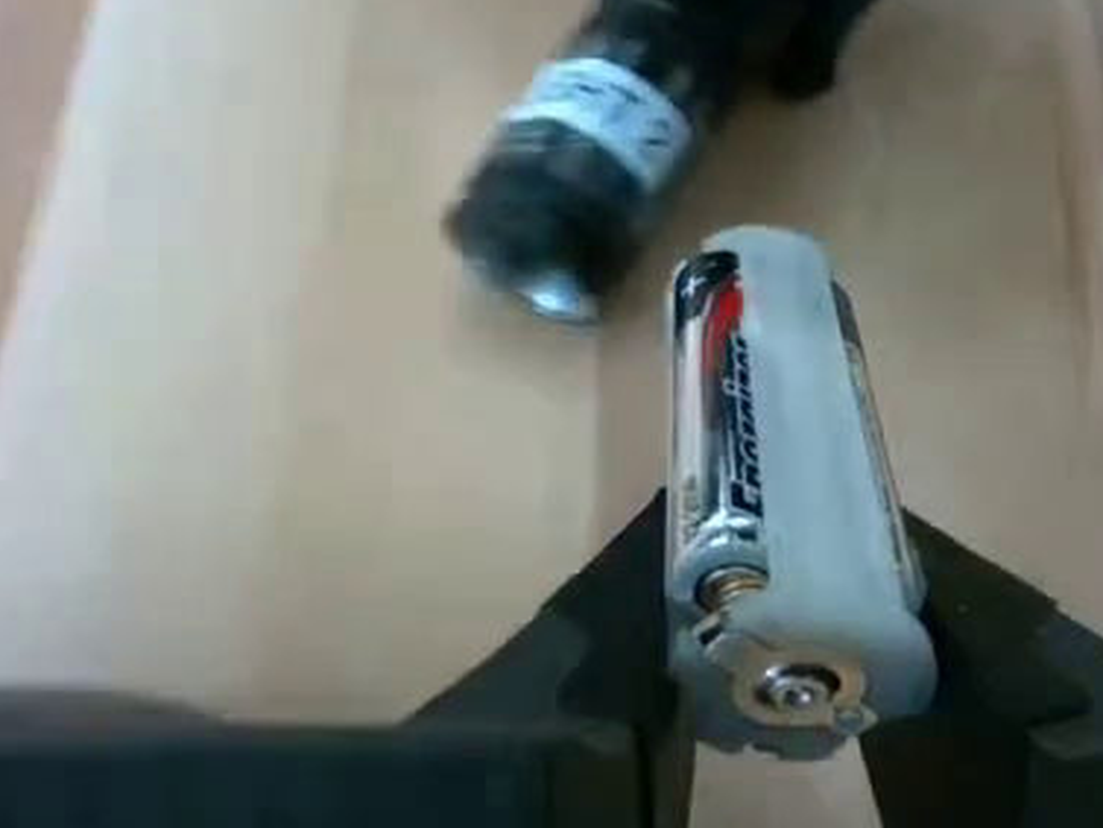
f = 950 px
I'm wondering whether the silver-and-black battery at (794,569) is less wide than 0.03 m.
Answer: Yes
Depth estimate for the silver-and-black battery at (794,569), please.
Answer: 0.069 m
